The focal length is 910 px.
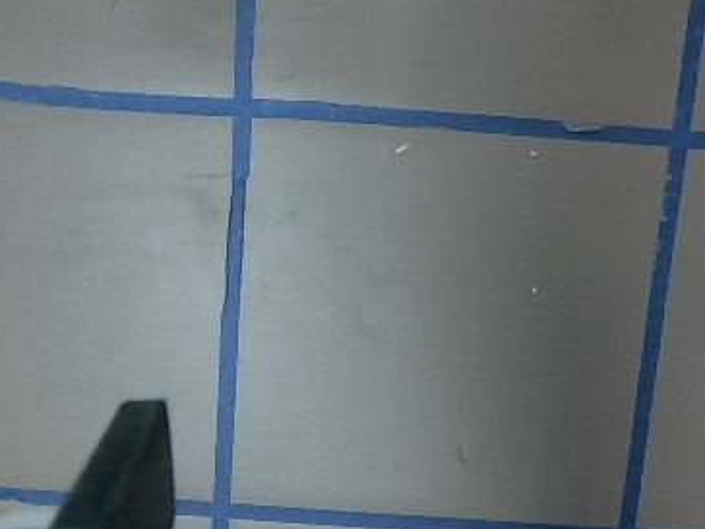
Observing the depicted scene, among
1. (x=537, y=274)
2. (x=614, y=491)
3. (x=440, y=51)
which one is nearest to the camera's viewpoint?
(x=440, y=51)

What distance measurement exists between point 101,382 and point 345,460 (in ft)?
0.48

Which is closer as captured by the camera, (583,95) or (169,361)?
(583,95)

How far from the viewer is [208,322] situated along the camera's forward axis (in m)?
0.52

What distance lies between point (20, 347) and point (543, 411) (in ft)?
0.99

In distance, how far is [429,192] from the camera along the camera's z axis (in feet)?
1.63

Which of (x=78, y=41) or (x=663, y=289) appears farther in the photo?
(x=663, y=289)

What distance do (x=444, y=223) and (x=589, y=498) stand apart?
0.19 meters

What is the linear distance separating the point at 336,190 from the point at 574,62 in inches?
5.76

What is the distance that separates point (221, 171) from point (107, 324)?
110 mm

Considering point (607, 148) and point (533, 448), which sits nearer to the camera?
point (607, 148)

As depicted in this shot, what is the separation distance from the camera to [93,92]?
48.5 cm

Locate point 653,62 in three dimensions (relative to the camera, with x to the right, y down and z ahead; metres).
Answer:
(0.162, -0.108, 0.477)

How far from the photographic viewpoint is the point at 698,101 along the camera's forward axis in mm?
482

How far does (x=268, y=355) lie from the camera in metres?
0.52

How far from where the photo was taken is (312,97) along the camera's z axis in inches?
19.06

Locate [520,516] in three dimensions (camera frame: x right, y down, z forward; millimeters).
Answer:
(99, 148, 546)

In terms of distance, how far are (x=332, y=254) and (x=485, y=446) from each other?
145mm

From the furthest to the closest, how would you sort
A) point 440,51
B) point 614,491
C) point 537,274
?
point 614,491 → point 537,274 → point 440,51

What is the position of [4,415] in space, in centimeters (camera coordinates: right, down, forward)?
(-19.9, 8.6, 53.4)

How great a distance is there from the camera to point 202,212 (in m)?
0.50

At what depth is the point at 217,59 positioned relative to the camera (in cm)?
48.0

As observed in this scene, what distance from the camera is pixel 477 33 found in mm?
474
